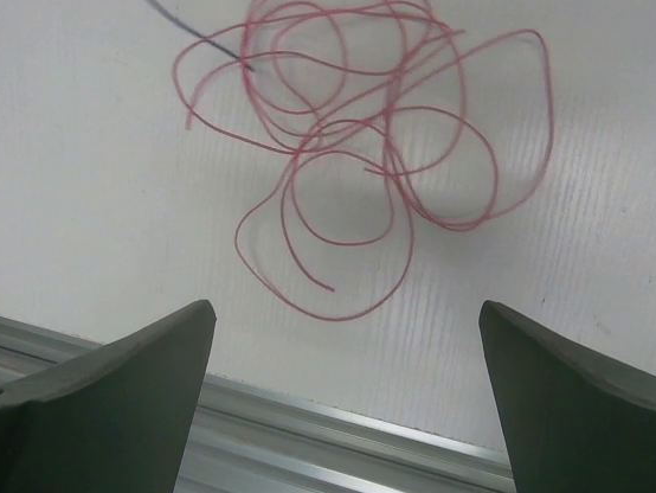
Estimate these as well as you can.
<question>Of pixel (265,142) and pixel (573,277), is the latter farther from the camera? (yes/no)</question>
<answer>No</answer>
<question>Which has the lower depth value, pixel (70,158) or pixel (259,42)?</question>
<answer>pixel (259,42)</answer>
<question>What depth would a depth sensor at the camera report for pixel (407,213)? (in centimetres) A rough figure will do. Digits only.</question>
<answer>24</answer>
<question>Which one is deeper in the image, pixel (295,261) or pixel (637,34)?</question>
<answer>pixel (295,261)</answer>
